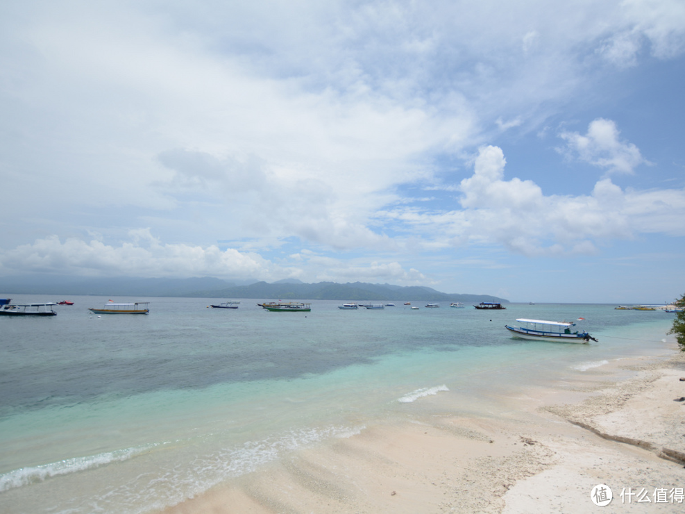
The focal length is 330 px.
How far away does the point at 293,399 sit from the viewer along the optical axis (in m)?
16.9

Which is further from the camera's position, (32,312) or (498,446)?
(32,312)

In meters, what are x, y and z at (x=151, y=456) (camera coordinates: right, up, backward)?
(-6.15, -6.44, -10.54)

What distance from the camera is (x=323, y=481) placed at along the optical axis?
907cm

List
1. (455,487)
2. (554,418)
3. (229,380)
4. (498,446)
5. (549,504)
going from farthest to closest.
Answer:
1. (229,380)
2. (554,418)
3. (498,446)
4. (455,487)
5. (549,504)

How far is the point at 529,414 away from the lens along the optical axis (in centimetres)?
1454

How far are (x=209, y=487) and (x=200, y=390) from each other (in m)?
10.5

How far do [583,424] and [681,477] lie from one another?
5.18m

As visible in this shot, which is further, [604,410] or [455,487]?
[604,410]

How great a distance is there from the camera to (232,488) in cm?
868

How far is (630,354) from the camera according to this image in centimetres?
3236

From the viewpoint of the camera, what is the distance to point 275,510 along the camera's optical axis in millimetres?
7812

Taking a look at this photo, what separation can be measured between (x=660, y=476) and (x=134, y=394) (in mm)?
21005

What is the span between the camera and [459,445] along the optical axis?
36.8 ft

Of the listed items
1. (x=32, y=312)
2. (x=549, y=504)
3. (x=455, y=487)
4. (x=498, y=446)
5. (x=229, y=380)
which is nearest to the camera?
(x=549, y=504)

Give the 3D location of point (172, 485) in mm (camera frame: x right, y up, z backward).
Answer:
(-4580, -6167, -8814)

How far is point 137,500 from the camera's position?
8174mm

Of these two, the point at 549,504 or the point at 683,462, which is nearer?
the point at 549,504

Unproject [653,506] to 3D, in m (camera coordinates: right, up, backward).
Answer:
(6.25, -5.06, -6.88)

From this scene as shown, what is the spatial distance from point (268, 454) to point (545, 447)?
8.76m

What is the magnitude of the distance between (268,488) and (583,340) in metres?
42.8

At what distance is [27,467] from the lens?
9786mm

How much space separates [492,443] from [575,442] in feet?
8.53
